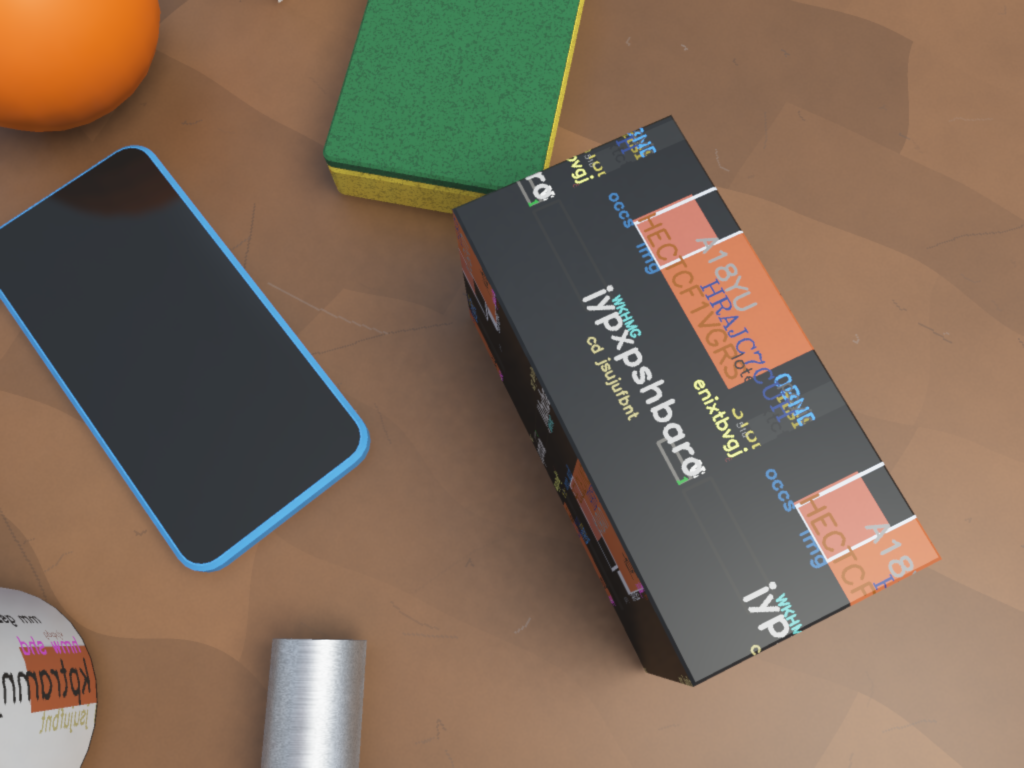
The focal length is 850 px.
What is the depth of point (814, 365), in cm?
20.2
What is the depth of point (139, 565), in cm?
26.7
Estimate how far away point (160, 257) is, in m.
0.287
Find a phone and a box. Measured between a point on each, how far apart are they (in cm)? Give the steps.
Phone: pixel (175, 359), depth ≈ 27.7 cm
Box: pixel (679, 406), depth ≈ 20.0 cm
Offset in the image plane ≈ 14.9 cm
Depth offset = 27.7 - 20.0 = 7.7 cm
Total distance = √(offset in the image plane² + depth offset²) = √(14.9² + 7.7²) = 16.8 cm
